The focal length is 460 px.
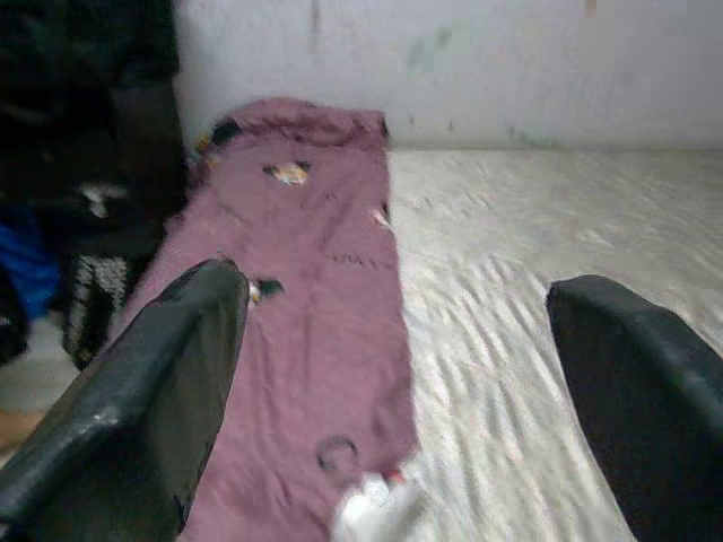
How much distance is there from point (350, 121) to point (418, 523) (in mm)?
1035

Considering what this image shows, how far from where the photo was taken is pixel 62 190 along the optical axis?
1.033 m

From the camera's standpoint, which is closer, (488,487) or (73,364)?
(488,487)

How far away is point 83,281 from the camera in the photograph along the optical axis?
3.365 feet

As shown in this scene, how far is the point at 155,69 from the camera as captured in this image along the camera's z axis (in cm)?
95.0

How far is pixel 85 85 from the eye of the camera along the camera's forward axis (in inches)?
34.99

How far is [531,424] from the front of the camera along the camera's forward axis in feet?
1.793

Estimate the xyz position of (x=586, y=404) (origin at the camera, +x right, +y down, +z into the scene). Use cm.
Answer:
(4.4, 2.7, 8.9)

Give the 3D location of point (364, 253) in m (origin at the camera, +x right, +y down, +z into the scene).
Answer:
(0.005, -0.025, 0.822)

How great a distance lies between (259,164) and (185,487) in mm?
1152

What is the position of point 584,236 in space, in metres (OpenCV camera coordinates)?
(0.452, -0.063, 0.930)

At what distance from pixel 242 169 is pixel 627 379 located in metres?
1.130

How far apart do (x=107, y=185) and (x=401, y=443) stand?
0.917 meters

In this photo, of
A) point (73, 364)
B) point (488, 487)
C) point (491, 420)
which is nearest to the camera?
point (488, 487)

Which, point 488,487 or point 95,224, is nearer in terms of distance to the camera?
point 488,487

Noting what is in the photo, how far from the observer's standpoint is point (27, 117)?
0.910 m

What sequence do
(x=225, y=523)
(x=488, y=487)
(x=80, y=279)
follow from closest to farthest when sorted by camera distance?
(x=225, y=523) < (x=488, y=487) < (x=80, y=279)

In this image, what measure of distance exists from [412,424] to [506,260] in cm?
43.8

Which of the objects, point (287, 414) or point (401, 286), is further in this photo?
point (401, 286)

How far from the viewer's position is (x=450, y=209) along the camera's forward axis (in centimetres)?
103.0

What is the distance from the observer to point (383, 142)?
1.255 metres

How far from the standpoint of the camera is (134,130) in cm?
103.7

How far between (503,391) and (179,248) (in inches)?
23.88
